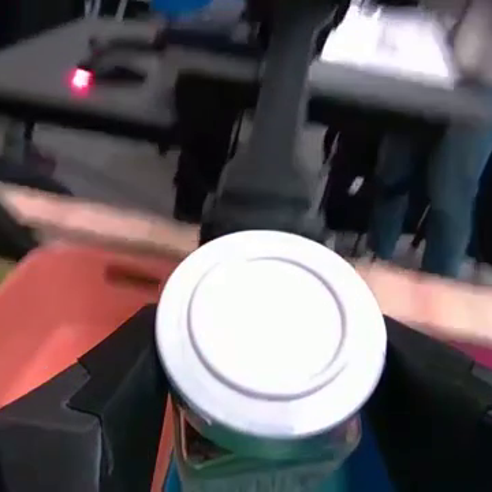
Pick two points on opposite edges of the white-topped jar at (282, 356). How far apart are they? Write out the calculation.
Physical size ≈ 4.3 cm
Edges: (160, 356), (384, 356)
Size in the image = 384 - 160 = 224 px
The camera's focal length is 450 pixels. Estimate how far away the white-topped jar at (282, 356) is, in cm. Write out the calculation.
Distance = focal length * physical size / size in the image = 450 * 4.3 / 224 = 8.6 cm
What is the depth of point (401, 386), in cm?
8.1
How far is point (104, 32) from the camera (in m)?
0.939
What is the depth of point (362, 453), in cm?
29.8
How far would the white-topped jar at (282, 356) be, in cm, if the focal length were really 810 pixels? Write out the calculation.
Distance = focal length * physical size / size in the image = 810 * 4.3 / 224 = 15.5 cm
